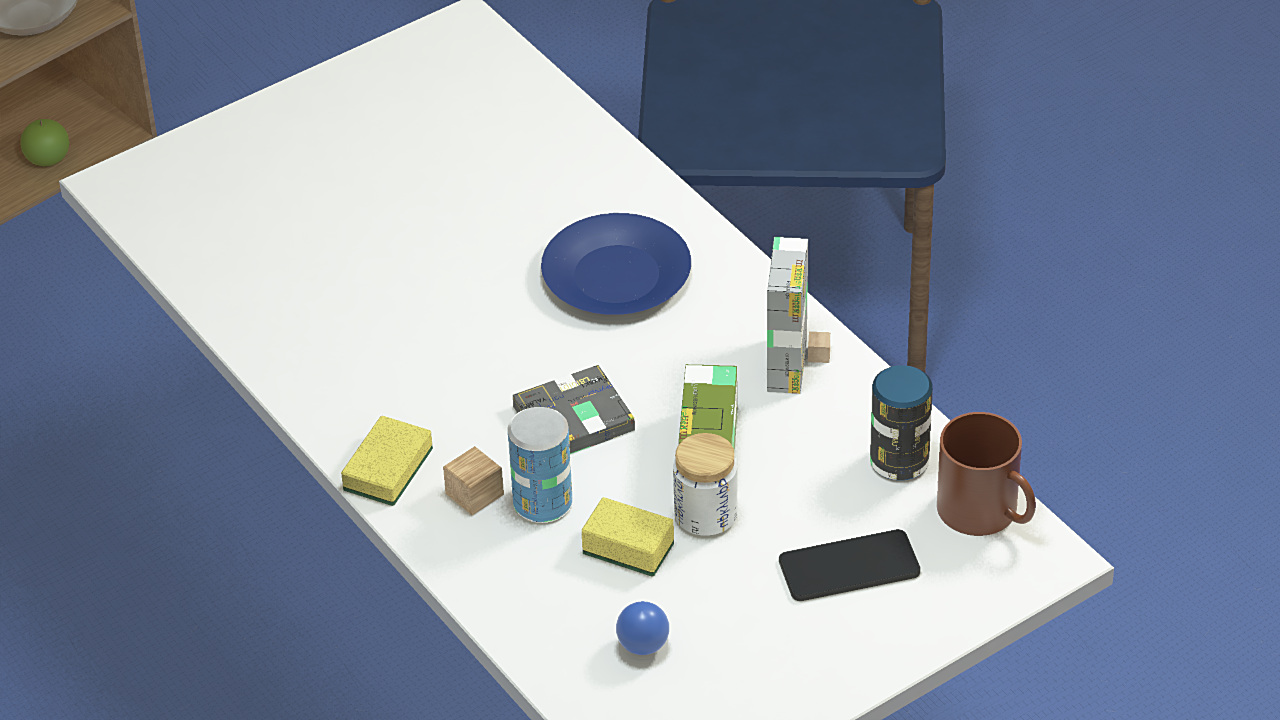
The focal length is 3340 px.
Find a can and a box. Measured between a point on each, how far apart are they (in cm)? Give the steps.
Can: pixel (540, 464), depth ~ 359.7 cm
Box: pixel (787, 315), depth ~ 371.5 cm
Gap across the image ~ 31.6 cm
Depth gap = 371.5 - 359.7 = 11.8 cm
Straight-line distance = sqrt(gap across the image**2 + depth gap**2) = sqrt(31.6**2 + 11.8**2) = 33.7 cm
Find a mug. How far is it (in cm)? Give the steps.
Position in the image: (981, 475)
Edge pixels: (986, 412), (986, 534)
Apparent size = 534 - 412 = 122 px
True size ~ 13.3 cm
Depth = focal length * true size / apparent size = 3340 * 13.3 / 122 = 364.1 cm
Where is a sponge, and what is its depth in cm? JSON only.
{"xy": [387, 460], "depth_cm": 370.0}
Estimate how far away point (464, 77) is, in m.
4.222
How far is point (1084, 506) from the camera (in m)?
4.868
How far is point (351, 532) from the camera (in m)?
4.870
